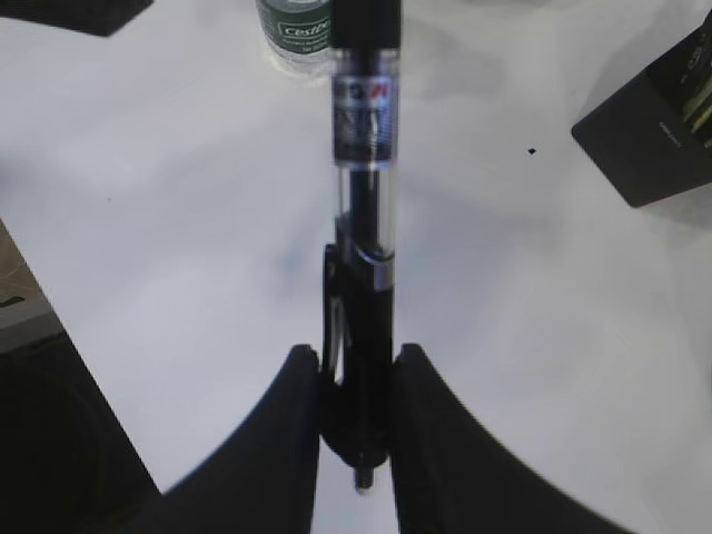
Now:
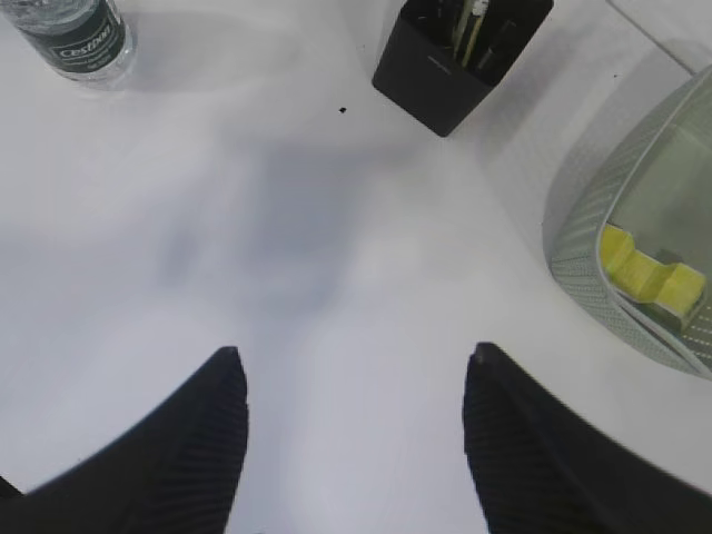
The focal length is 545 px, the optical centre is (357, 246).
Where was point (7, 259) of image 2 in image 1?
[174, 209]
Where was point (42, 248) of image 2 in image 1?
[208, 208]
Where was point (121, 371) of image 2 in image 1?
[243, 346]
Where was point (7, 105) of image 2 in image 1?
[215, 65]
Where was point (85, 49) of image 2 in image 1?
[308, 31]
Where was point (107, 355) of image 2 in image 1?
[235, 327]
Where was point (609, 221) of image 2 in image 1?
out of view
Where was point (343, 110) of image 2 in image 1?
[532, 151]
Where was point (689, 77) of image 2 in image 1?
out of view
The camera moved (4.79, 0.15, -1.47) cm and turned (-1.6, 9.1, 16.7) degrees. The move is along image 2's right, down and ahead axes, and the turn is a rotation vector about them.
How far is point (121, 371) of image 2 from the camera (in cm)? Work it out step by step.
In image 1: (243, 346)
Lens distortion: small
Corrected for the turn = (243, 346) rotated by (1.6, -9.1, -16.7) degrees = (184, 377)
Shift in x = 184 - 121 = 63 px
Pixels from centre = 184 - 357 = -173 px
Depth = (focal length · move right - pixels from centre · move ahead) / shift = (545 · 4.79 - (-173) · (-1.47)) / 63 = (2610.55 - 254.31) / 63 = 2356.24 / 63 = 37.4 cm
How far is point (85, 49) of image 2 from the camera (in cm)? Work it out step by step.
In image 1: (308, 31)
Lens distortion: small
Corrected for the turn = (308, 31) rotated by (1.6, -9.1, -16.7) degrees = (153, 42)
Shift in x = 153 - 85 = 68 px
Pixels from centre = 153 - 357 = -204 px
Depth = (focal length · move right - pixels from centre · move ahead) / shift = (545 · 4.79 - (-204) · (-1.47)) / 68 = (2610.55 - 299.88) / 68 = 2310.67 / 68 = 34.0 cm
